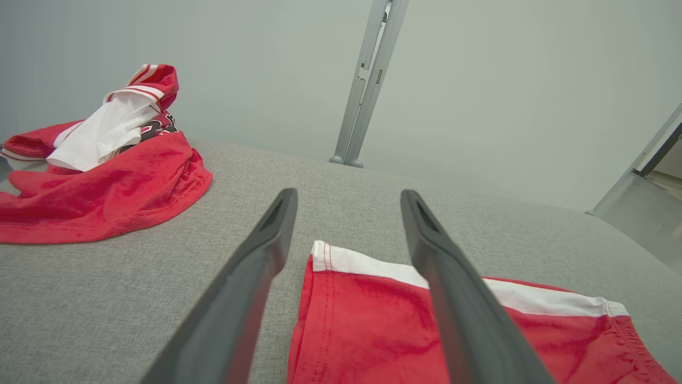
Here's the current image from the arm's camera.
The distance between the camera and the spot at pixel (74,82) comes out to 0.625 m.
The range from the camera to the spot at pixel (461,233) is 0.352 m.
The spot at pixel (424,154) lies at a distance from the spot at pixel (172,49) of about 0.724 m.
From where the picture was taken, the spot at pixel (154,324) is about 0.178 m away.
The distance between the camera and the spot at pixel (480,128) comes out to 0.760 m.
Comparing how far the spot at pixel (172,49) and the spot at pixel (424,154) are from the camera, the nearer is the spot at pixel (172,49).
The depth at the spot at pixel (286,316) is 0.205 m.
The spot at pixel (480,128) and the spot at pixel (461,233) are 0.532 m apart.
